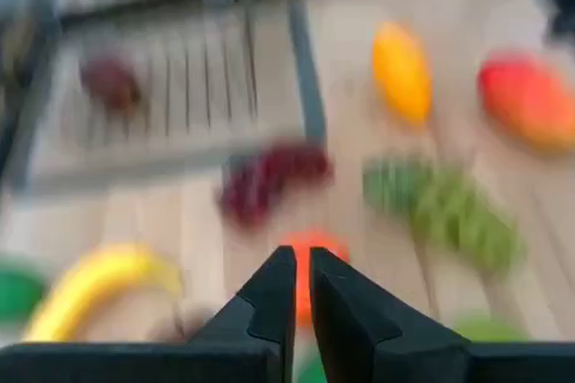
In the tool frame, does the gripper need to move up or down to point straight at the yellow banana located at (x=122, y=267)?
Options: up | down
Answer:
down
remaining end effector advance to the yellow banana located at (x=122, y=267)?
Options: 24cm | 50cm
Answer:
24cm
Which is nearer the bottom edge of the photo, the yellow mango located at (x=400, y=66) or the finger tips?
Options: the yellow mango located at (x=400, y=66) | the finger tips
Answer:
the finger tips
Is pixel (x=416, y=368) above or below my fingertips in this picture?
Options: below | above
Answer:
below
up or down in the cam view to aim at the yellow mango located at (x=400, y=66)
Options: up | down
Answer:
up
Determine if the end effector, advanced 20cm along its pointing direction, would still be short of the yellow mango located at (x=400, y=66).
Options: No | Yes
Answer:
Yes
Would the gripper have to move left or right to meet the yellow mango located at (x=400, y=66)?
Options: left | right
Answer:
right
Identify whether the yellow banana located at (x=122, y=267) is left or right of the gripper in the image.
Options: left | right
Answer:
left
